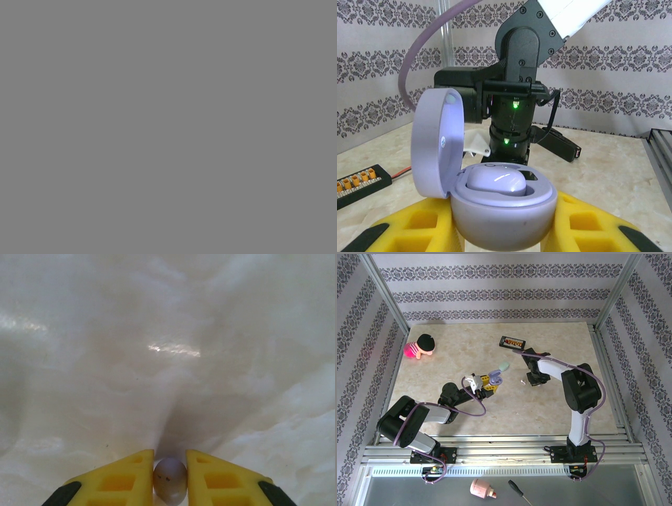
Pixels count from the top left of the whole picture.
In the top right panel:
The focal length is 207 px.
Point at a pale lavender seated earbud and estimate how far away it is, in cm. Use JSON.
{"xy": [496, 181], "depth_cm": 7.9}
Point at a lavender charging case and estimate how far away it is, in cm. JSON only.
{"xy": [501, 207], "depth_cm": 6.7}
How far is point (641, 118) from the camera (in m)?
0.623
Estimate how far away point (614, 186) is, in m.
0.381
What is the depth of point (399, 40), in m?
0.628
